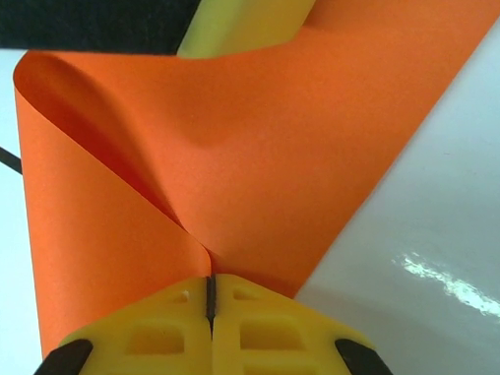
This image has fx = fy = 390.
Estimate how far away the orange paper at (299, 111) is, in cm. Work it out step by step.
Physical size ≈ 12.3 cm
Opposite edges: (30, 231), (488, 28)
Size in pixels = √((488 − 30)² + (231 − 28)²) = 501 px
Depth = focal length × physical size ÷ size in pixels = 390 × 12.3 ÷ 501 = 9.6 cm
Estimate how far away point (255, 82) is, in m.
0.096
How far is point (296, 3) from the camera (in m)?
0.071
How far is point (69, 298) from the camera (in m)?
0.103
